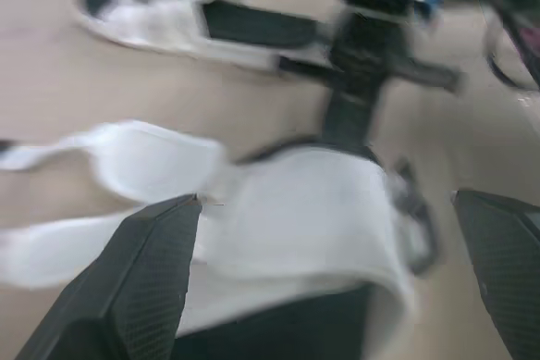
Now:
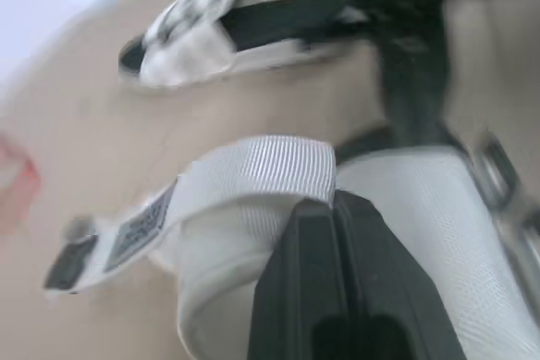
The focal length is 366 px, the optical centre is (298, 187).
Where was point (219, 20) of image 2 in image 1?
[201, 4]
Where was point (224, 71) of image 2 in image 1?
[189, 50]
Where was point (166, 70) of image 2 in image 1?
[130, 27]
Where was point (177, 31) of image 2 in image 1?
out of view
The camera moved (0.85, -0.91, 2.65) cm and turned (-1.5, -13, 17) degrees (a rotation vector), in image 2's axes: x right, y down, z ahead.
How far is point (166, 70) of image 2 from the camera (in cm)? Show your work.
Same point in image 1: (130, 27)
Lens distortion: small
With the camera's turn undone = (130, 27) rotated by (1.5, 13, -17) degrees = (184, 70)
Parallax in x = 184 − 166 = 18 px
Pixels from centre = 184 − 298 = -114 px
Depth = (focal length × move right − pixels from centre × move ahead) ÷ parallax = (366 × 0.85 − (-114) × 2.65) ÷ 18 = (311.1 − (-302.1)) ÷ 18 = 613.2 ÷ 18 = 34.1 cm
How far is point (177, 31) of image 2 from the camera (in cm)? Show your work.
Same point in image 1: out of view, so can't triangulate
Estimated depth ≈ 32.4 cm
